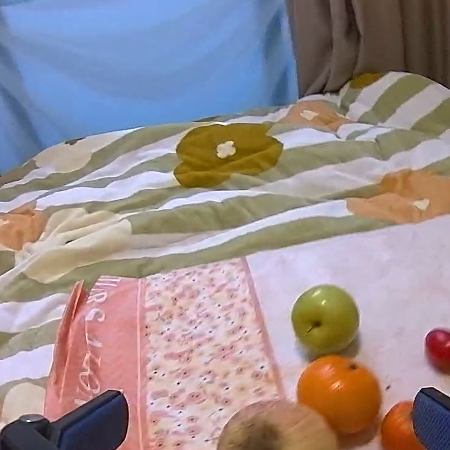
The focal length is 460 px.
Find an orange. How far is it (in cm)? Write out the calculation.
Location: (337, 386)
Edge pixels: (308, 365), (375, 419)
Size in the image = √((375 - 308)² + (419 - 365)²) = 86 px
Physical size ≈ 5.8 cm
Depth = focal length × physical size / size in the image = 460 × 5.8 / 86 = 31.0 cm
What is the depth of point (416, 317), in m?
0.384
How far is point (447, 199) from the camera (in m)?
0.839
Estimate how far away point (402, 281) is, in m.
0.421
